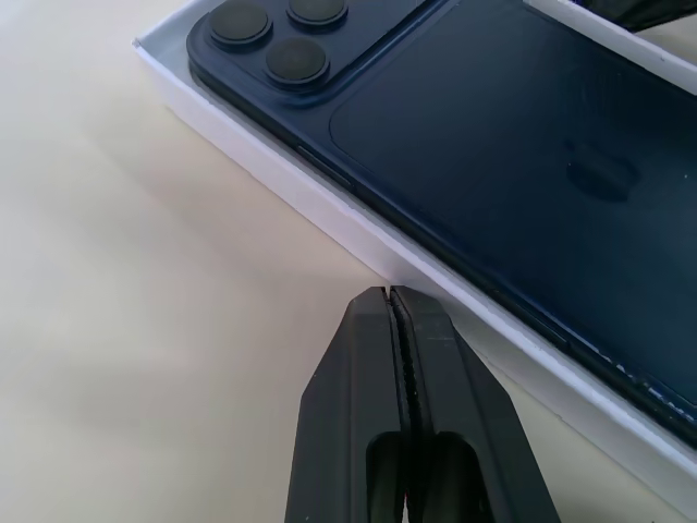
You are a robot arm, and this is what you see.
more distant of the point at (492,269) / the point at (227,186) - the point at (227,186)
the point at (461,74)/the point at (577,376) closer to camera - the point at (577,376)
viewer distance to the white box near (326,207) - 9cm
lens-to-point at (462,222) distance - 9cm
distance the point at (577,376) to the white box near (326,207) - 6cm
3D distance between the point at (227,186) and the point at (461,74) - 7cm
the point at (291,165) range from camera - 9cm
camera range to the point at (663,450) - 8cm
